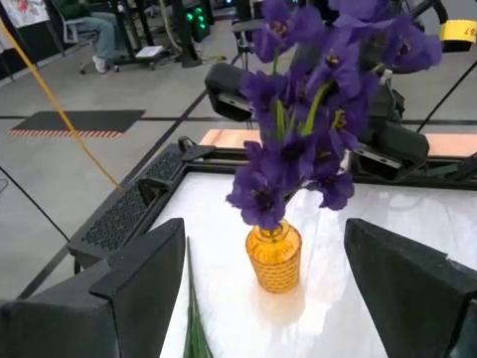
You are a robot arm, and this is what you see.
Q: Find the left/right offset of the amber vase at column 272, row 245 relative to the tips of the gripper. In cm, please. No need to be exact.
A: 3 cm to the right
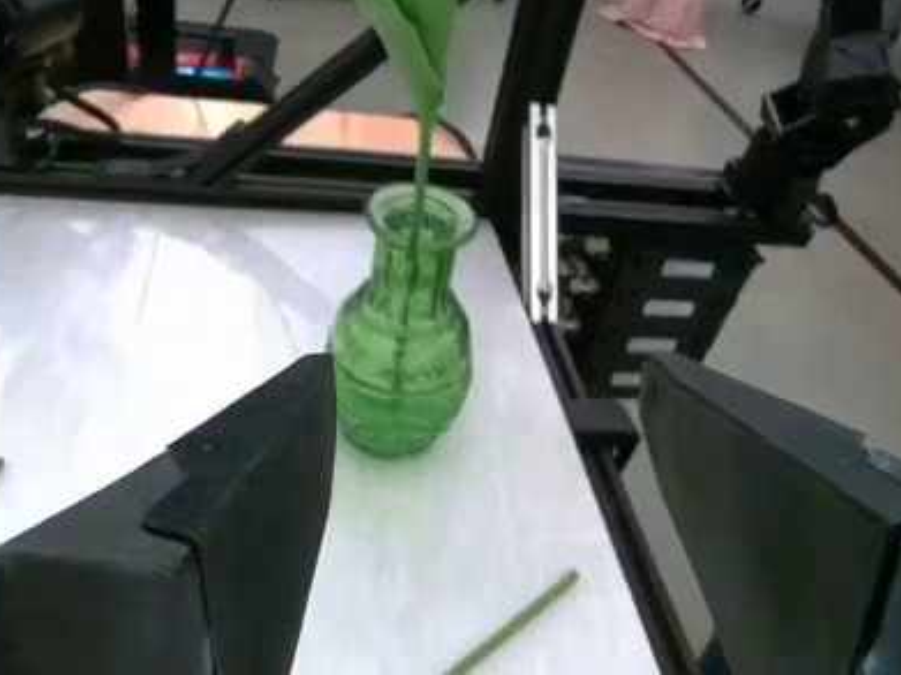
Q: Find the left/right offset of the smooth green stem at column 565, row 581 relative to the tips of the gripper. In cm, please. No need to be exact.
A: 6 cm to the right
